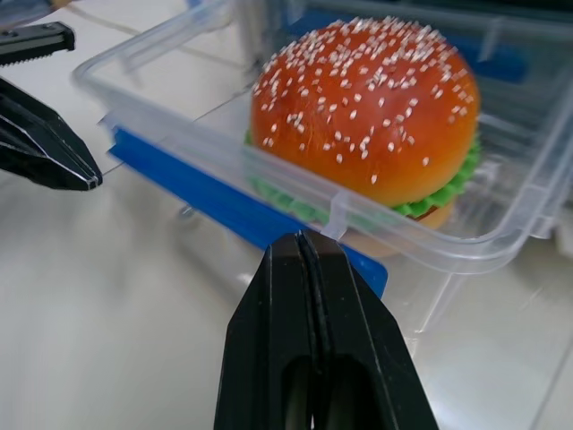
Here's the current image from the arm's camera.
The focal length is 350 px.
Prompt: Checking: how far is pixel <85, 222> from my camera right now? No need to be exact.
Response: I'd say 25 cm.

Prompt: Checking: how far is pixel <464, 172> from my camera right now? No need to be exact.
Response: I'd say 14 cm.

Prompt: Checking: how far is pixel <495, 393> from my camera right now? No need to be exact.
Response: I'd say 14 cm.

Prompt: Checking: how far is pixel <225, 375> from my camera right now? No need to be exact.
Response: I'd say 6 cm.

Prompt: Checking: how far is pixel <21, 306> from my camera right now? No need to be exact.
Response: I'd say 21 cm.

